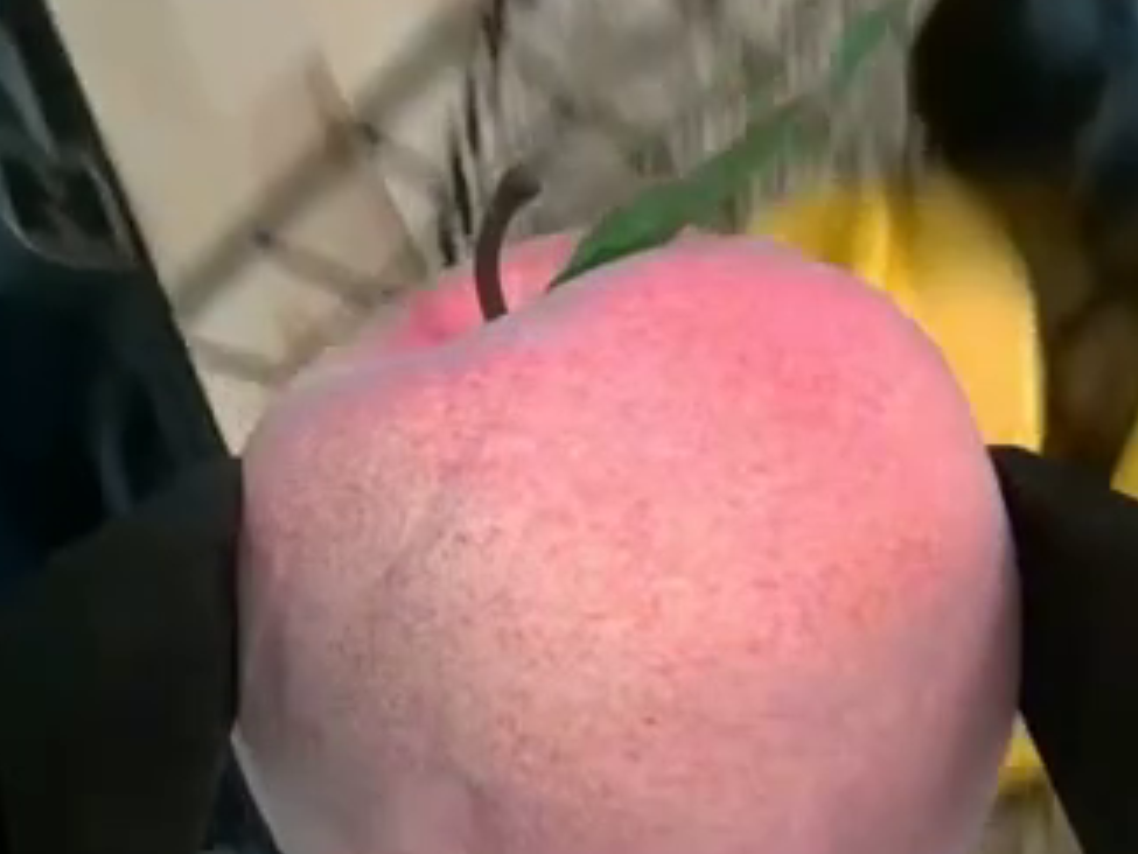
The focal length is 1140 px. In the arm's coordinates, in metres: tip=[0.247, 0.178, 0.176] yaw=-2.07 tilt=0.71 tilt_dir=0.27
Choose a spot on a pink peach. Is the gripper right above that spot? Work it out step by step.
Pink peach: at (625, 593)
Going straight down, the gripper lands at: (629, 495)
Offset right in the picture ≈ 0.012 m
Offset up in the picture ≈ -0.006 m
Picture right, in the arm's axes = (cos(yaw), sin(yaw)) = (cos(-2.07), sin(-2.07)) = (-0.479, -0.878)
Picture up, in the arm's axes = (-sin(yaw), cos(yaw)) = (0.878, -0.479)
Move = offset right × picture right + offset up × picture up = 0.012 × (-0.479, -0.878) + (-0.006) × (0.878, -0.479) = (-0.011, -0.008) m
New position = tip + move = (0.247, 0.178) + (-0.011, -0.008) = (0.236, 0.170) m
Distance to move = √((-0.011)² + (-0.008)²) = 0.014 m
Lined up (within 0.02 m)? 0.014 < 0.02, so yes
